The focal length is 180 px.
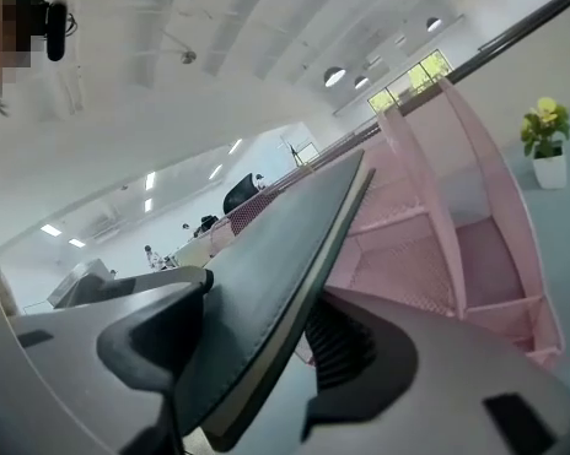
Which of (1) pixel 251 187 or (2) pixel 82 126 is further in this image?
(2) pixel 82 126

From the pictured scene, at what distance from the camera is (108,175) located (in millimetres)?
1640

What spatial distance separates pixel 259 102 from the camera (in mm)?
3508

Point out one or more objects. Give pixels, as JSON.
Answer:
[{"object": "notebook", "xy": [288, 267]}]

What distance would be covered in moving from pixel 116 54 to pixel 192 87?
1.482 metres

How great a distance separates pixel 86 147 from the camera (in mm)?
1395

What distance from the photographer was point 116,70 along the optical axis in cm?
125.0

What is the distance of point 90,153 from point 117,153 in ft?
1.203

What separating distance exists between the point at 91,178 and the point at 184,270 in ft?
8.834

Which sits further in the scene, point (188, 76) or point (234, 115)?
point (234, 115)

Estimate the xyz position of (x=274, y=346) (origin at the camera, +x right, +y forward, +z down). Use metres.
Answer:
(-0.003, 0.065, 0.044)

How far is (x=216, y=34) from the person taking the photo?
185.9cm

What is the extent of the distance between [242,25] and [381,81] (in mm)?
4124

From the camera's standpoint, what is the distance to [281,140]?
192.66 inches

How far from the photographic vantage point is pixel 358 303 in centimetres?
8.1

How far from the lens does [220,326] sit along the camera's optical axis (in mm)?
87

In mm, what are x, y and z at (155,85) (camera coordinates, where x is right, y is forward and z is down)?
(-1992, 1937, -2216)
